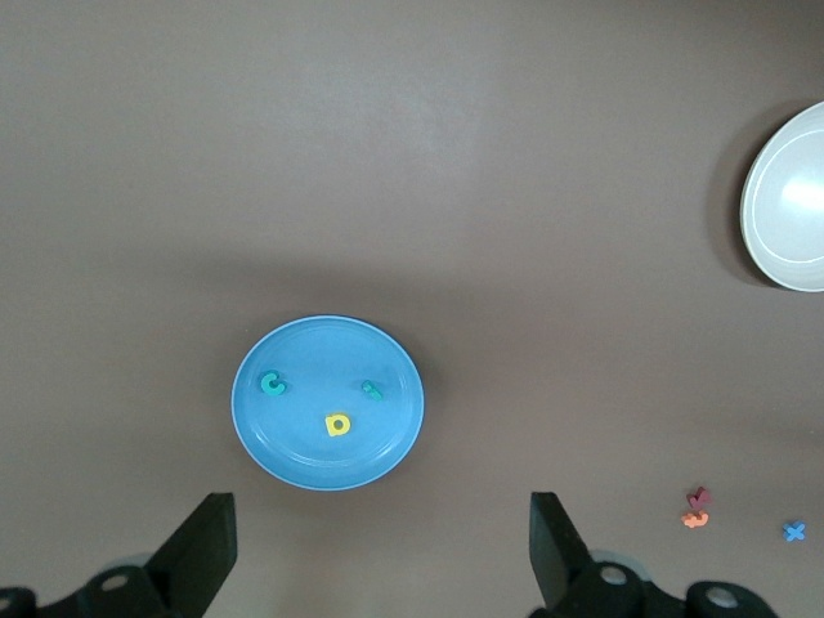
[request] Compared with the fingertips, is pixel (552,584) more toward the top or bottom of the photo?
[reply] bottom
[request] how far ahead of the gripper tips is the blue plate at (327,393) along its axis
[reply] approximately 369mm
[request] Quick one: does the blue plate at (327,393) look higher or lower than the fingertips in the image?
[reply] higher
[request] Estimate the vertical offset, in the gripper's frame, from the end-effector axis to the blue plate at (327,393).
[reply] down: 55mm
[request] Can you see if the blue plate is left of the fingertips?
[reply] yes
